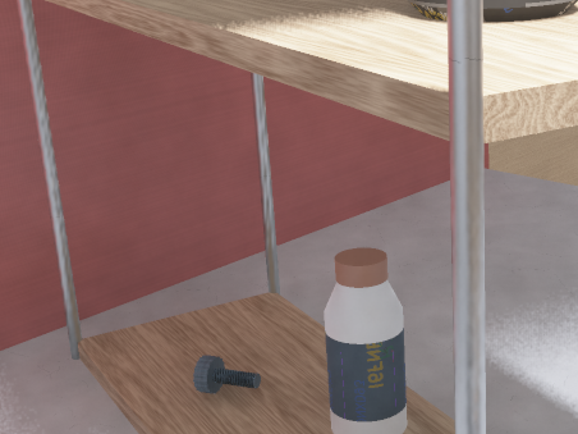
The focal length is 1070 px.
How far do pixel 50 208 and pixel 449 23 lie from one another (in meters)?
0.529

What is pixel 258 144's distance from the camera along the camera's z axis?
0.819 metres

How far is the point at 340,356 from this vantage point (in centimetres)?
61.0

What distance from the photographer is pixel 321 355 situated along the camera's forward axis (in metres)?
0.741

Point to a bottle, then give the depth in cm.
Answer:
(365, 350), 60.2 cm

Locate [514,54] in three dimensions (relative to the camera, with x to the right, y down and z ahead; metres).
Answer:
(0.072, -0.052, 0.342)

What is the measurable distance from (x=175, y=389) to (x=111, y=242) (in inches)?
7.87

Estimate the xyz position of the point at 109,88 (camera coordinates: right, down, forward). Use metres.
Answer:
(-0.137, -0.098, 0.846)

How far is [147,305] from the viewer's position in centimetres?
88.6

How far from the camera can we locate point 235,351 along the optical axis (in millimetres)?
758

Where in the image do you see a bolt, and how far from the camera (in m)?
(218, 377), 0.692 m

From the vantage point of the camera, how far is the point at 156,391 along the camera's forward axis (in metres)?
0.709

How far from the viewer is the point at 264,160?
0.822 metres

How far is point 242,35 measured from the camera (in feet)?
1.346
